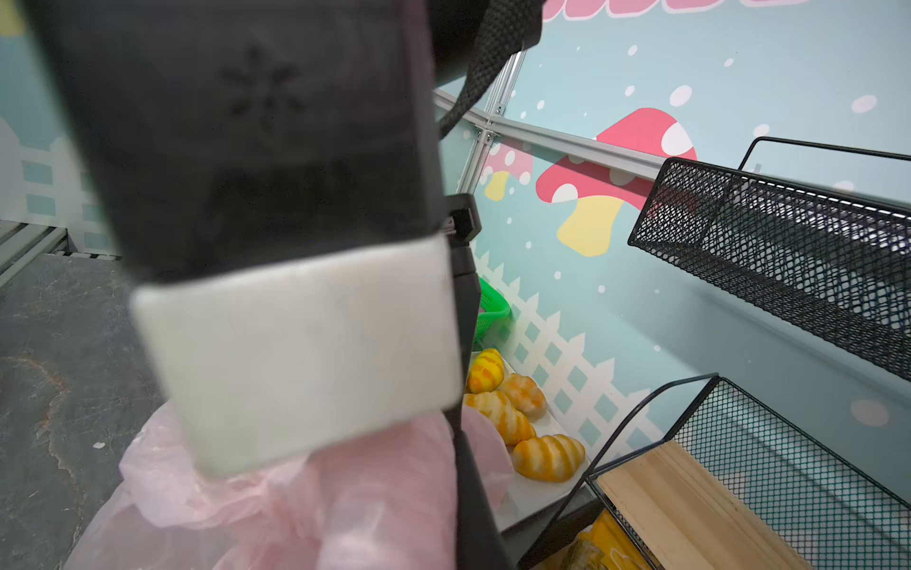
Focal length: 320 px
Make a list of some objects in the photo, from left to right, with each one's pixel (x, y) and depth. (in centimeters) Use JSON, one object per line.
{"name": "yellow bread roll", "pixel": [513, 427], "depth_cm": 46.7}
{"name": "yellow bread roll", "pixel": [524, 394], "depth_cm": 52.7}
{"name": "white tray", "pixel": [525, 497], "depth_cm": 41.0}
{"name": "yellow bread roll", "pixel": [555, 459], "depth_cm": 44.5}
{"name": "wooden board", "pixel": [687, 517], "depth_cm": 25.7}

